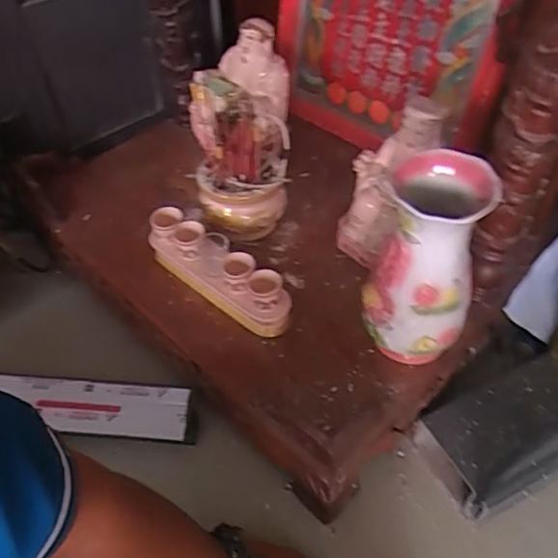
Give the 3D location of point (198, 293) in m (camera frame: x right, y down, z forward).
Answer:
(-0.109, 0.020, 0.733)

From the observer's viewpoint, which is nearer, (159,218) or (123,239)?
(159,218)

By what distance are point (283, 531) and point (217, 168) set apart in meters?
0.476

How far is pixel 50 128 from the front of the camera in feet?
3.176

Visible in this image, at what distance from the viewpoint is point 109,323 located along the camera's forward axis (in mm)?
922

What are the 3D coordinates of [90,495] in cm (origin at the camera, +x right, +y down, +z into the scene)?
(-11.4, 13.1, 32.9)

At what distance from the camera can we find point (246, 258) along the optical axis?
27.03 inches

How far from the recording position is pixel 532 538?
62.6 centimetres

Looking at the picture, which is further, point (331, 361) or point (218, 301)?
point (218, 301)

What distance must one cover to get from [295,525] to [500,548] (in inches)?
9.24

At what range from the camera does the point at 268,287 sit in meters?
0.650

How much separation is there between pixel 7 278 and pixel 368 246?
2.005 feet

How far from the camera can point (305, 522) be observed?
0.651m

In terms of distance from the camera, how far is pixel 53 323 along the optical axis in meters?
0.925

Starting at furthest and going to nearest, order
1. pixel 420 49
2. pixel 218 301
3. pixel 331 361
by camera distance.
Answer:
pixel 420 49 → pixel 218 301 → pixel 331 361

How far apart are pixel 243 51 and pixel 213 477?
0.628m

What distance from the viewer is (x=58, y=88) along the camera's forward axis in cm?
96.8

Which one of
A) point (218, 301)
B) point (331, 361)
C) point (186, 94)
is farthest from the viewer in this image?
point (186, 94)

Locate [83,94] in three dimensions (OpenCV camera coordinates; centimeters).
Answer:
(-35.4, -33.5, 98.5)

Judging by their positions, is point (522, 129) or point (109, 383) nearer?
point (522, 129)

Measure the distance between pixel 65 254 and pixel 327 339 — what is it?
46.0 centimetres

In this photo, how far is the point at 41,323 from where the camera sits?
3.044 feet

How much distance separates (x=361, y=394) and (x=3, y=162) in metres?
0.679
